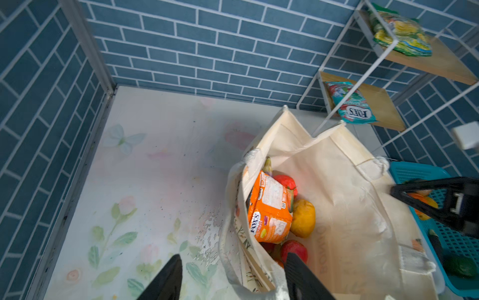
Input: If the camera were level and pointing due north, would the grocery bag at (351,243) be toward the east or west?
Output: East
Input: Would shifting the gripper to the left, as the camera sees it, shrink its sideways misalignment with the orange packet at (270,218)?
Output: No
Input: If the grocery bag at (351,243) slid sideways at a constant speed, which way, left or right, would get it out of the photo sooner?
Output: Right
